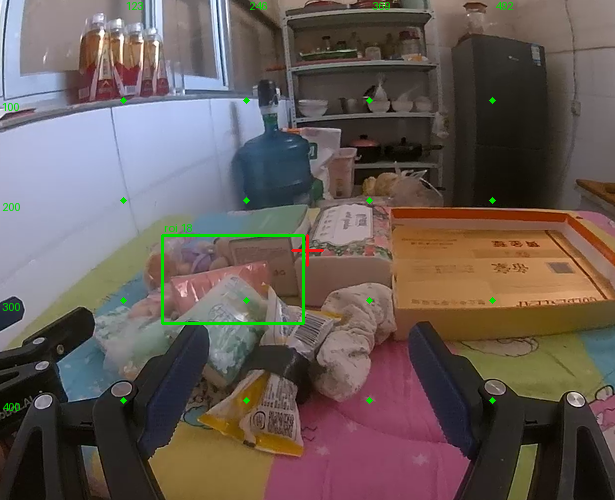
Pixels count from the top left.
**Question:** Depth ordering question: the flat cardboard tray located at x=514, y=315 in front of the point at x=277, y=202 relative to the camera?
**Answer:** yes

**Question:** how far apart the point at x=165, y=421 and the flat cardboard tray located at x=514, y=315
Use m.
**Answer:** 0.238 m

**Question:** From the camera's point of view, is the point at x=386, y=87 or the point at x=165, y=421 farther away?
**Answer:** the point at x=386, y=87

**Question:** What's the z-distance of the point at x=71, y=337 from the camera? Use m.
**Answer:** 0.120 m

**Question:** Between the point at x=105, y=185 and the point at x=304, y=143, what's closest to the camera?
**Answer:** the point at x=105, y=185

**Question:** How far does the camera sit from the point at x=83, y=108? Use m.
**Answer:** 0.374 m

